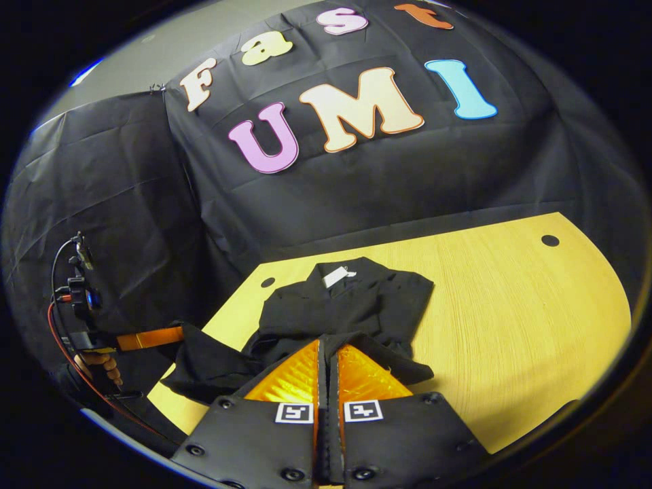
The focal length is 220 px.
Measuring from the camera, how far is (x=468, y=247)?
488 millimetres

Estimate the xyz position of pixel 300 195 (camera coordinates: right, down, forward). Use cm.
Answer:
(-10.0, -22.6, 87.6)

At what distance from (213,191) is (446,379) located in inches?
44.89

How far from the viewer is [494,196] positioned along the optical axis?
0.63 m

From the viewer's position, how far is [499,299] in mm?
300

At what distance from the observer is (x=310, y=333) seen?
384 millimetres

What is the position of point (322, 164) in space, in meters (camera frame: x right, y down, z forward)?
(-0.012, -0.340, 0.783)

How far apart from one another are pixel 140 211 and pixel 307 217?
0.79 m

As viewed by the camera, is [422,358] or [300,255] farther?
[300,255]

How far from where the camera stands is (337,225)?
2.954ft

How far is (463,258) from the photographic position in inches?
18.04

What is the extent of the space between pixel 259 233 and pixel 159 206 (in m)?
0.53

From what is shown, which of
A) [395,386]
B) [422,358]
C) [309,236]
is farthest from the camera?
[309,236]

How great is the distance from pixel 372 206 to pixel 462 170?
1.225 feet

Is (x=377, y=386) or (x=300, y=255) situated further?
(x=300, y=255)

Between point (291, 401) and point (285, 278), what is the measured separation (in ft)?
2.05

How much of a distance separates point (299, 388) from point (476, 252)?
0.53 meters

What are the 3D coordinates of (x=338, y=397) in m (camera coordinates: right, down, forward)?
(0.006, 0.074, 0.075)

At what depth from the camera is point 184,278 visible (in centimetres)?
94.2

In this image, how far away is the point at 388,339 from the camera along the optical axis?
32.6 cm

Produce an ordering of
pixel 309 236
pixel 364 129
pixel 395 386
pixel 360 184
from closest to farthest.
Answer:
1. pixel 395 386
2. pixel 364 129
3. pixel 360 184
4. pixel 309 236

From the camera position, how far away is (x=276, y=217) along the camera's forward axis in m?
0.96
